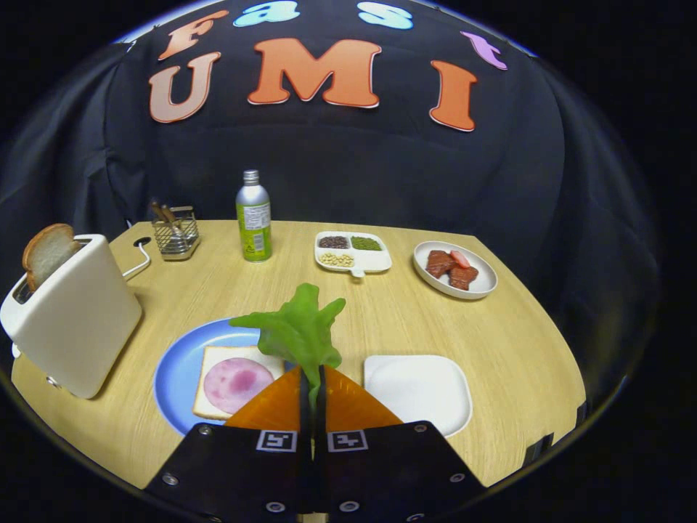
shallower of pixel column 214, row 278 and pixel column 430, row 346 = Pixel column 430, row 346
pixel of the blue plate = column 178, row 367
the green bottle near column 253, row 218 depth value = 401 mm
